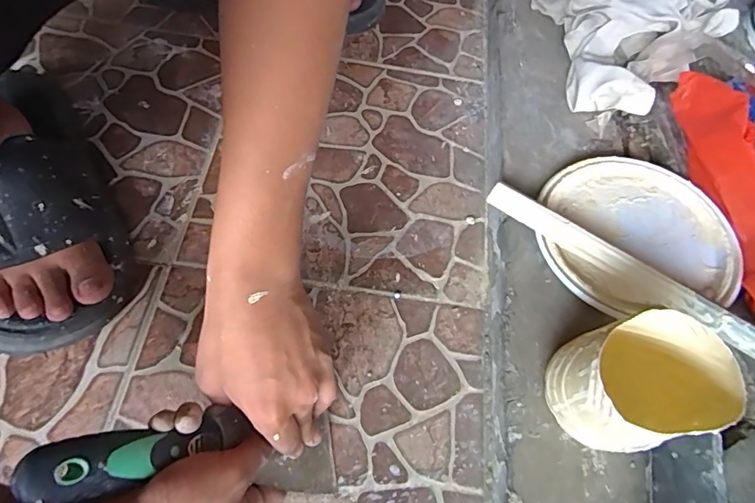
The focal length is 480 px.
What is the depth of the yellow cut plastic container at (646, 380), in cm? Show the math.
Opposite edges: (545, 380), (744, 380)
Physical size ≈ 13.9 cm
Size in the image = 744 - 545 = 199 px
Distance from the camera = focal length × physical size / size in the image = 480 × 13.9 / 199 = 33.5 cm
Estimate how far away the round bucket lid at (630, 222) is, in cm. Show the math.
Opposite edges: (536, 239), (738, 241)
Physical size ≈ 18.7 cm
Size in the image = √((738 - 536)² + (241 - 239)²) = 202 px
Distance from the camera = focal length × physical size / size in the image = 480 × 18.7 / 202 = 44.4 cm
